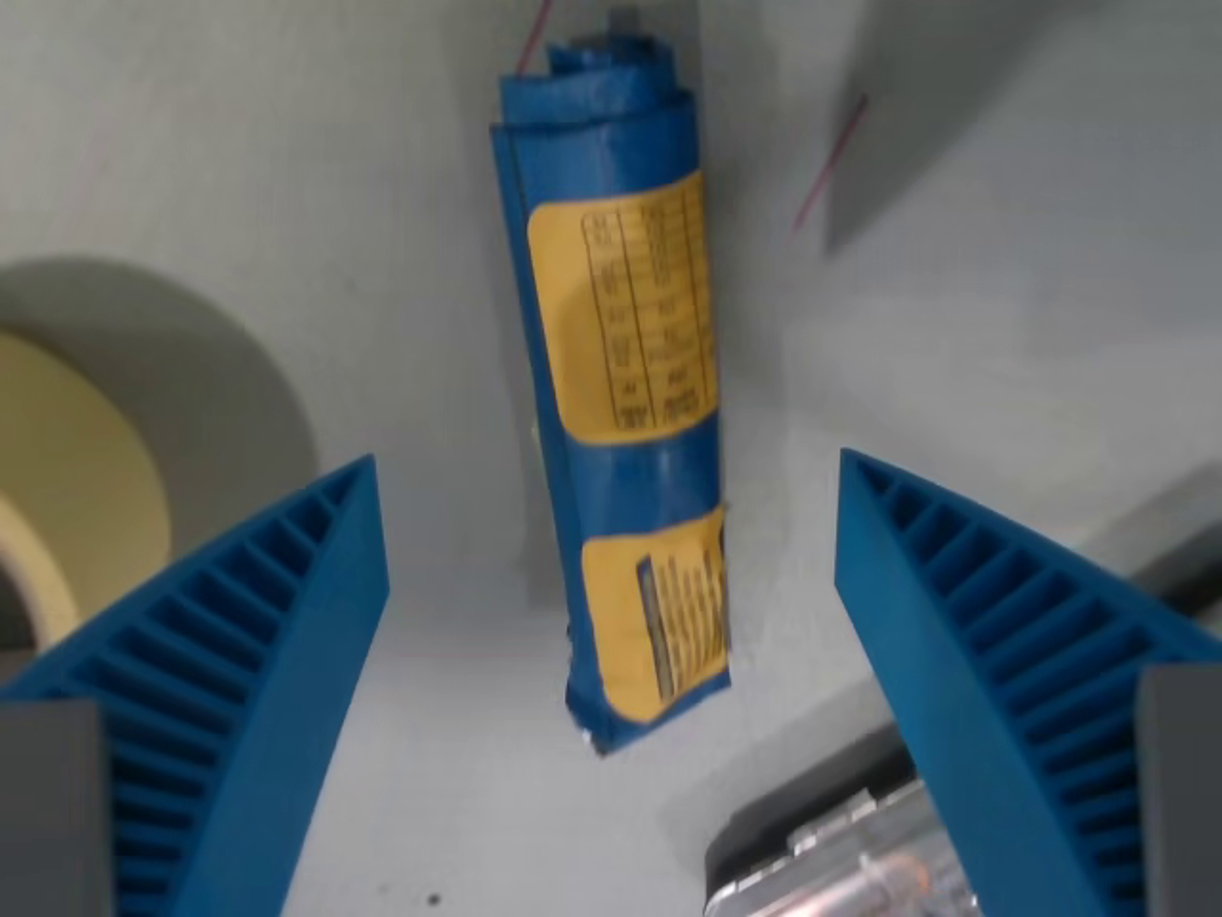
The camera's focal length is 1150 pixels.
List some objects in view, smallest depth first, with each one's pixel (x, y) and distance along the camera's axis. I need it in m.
- blue cylindrical tube: [596, 155]; 0.209 m
- beige tape roll: [84, 518]; 0.236 m
- clear plastic object: [894, 854]; 0.296 m

